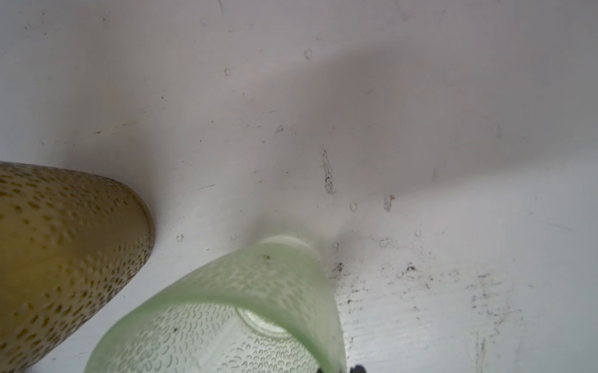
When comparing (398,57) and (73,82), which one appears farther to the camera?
(73,82)

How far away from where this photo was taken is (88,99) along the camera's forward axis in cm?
16.9

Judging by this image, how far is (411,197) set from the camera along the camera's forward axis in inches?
5.79

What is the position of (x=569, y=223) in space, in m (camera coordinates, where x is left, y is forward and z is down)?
(-0.132, 0.135, 0.017)

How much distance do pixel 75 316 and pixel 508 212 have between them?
0.19m

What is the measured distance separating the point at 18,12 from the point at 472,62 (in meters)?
0.21

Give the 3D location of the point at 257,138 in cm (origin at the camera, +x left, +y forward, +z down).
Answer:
(1.9, 15.7, -2.2)

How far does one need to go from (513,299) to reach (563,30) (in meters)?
0.12

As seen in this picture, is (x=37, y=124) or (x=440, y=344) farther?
(x=37, y=124)

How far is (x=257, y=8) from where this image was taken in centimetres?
15.1

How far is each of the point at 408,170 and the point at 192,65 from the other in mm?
113

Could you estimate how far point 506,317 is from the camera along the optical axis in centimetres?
14.4

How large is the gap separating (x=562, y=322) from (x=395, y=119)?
5.11 inches

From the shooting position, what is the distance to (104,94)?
16.7cm

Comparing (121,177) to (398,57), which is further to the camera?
(121,177)

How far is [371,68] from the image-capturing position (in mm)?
145

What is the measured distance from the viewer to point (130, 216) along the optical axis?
15.3 centimetres

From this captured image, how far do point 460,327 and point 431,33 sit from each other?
0.448 ft

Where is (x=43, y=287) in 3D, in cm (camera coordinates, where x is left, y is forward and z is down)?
(7.6, 10.4, 2.9)

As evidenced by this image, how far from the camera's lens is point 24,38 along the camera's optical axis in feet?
0.56

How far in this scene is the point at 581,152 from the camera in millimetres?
131
